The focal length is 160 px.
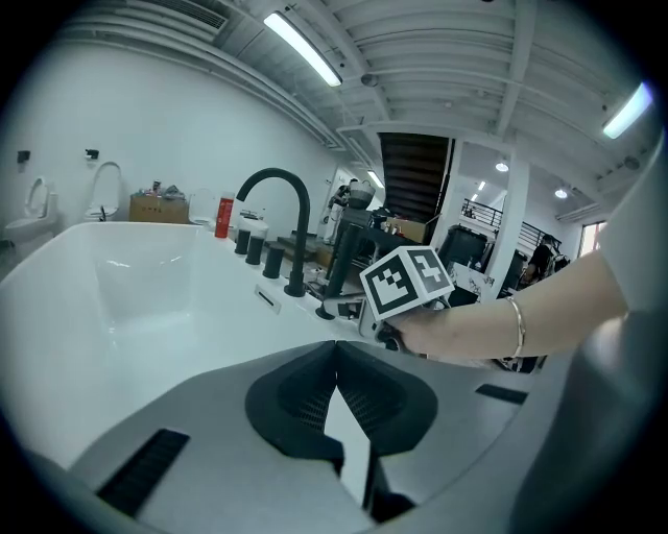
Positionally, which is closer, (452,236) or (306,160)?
(452,236)

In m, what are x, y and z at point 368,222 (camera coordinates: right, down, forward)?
(0.685, -0.812, 2.996)

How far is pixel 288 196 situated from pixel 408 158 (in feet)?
10.175

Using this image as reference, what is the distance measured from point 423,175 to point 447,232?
5.330ft

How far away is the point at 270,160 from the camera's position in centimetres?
291.9

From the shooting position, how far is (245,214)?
293.6cm

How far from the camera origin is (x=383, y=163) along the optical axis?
368.9cm

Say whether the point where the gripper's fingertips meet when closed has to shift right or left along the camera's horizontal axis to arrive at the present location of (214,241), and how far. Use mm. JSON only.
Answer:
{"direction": "left", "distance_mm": 560}

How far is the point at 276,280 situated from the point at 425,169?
169.38 inches

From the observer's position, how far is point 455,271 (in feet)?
5.690

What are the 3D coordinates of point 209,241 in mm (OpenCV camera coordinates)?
(-611, -111, 654)

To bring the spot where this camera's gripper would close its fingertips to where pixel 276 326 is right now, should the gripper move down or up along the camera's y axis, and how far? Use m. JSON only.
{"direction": "down", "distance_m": 0.108}

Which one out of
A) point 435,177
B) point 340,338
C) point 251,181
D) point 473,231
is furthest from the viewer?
point 435,177

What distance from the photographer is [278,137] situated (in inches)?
109.76

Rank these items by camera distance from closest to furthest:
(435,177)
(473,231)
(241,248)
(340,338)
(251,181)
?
(340,338) < (251,181) < (241,248) < (473,231) < (435,177)

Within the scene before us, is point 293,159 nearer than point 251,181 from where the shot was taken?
No

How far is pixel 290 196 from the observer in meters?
3.751

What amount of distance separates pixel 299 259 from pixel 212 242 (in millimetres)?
559

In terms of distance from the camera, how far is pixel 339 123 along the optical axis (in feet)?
10.339

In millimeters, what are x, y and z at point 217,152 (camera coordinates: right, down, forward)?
(-2027, -1945, 2036)

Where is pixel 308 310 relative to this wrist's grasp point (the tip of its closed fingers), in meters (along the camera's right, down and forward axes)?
(-0.065, 0.050, 0.230)

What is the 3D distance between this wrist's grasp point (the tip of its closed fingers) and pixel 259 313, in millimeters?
386

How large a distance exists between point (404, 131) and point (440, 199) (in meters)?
1.895

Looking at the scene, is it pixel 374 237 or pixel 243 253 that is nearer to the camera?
pixel 243 253

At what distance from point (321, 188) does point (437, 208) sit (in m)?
3.376

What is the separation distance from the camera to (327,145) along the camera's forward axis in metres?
3.802

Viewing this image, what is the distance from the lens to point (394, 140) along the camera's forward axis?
2.931 meters
